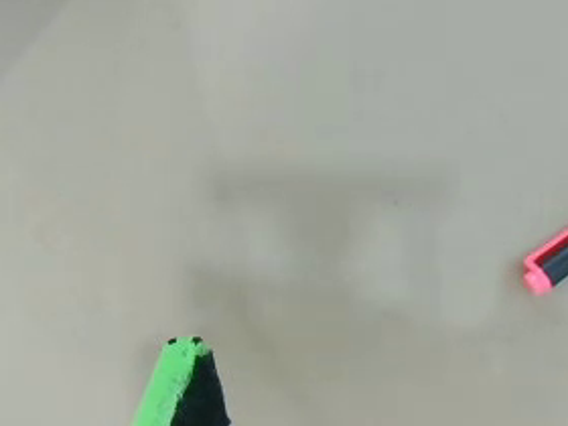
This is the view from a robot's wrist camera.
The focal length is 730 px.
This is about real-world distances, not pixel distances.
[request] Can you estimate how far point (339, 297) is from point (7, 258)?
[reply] About 11.8 centimetres
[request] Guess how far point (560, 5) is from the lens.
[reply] About 24.5 centimetres
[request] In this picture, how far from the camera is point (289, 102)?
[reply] About 24.9 centimetres
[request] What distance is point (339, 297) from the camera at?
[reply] About 24.4 centimetres
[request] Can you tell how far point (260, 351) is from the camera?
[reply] About 24.4 centimetres
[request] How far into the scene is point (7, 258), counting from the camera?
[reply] About 25.1 centimetres
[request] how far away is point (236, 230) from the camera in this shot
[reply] About 24.7 centimetres
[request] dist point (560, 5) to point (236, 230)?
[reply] About 14.1 centimetres
